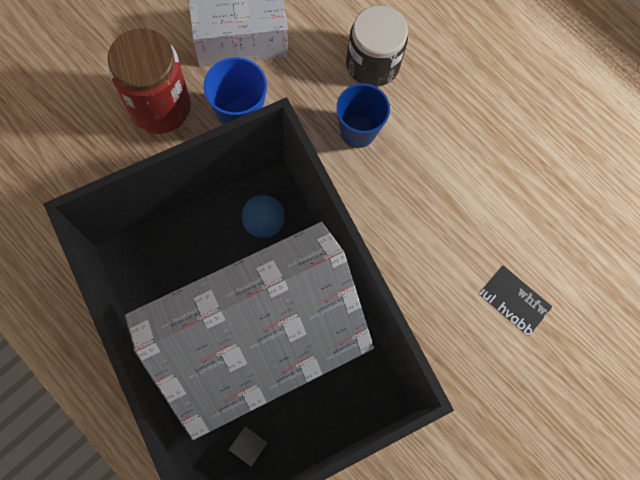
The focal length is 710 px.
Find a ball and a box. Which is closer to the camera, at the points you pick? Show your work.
Ball: pixel (263, 216), depth ≈ 91.2 cm
Box: pixel (252, 330), depth ≈ 70.6 cm
Depths: 70.6 < 91.2
Closer to the camera: box
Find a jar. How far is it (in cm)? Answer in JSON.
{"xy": [149, 80], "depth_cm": 86.6}
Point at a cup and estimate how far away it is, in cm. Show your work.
Location: (235, 88)
Opposite edges: (208, 100), (263, 72)
Apparent span = sqrt((263 - 208)^2 + (100 - 72)^2) = 62 px
Real span ≈ 8.2 cm
Distance from the camera = focal length * real span / apparent span = 710 * 8.2 / 62 = 93.9 cm
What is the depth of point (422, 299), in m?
0.951
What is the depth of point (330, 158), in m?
0.999
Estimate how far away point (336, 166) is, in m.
0.996
